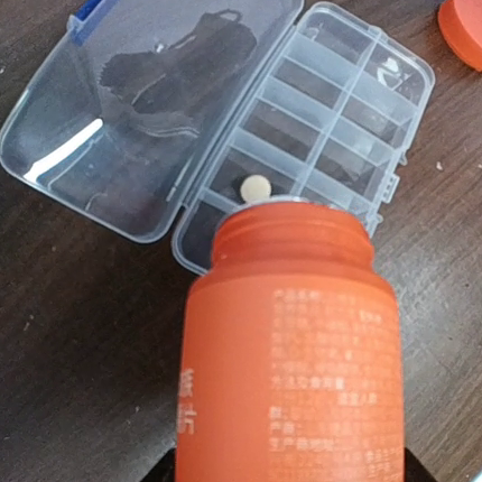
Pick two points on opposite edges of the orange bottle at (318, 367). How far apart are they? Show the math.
True size ≈ 4.6 cm
Edges: (182, 367), (400, 367)
Size in the image = 400 - 182 = 218 px
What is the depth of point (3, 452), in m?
0.123
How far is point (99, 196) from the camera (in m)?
0.133
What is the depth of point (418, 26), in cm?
16.5
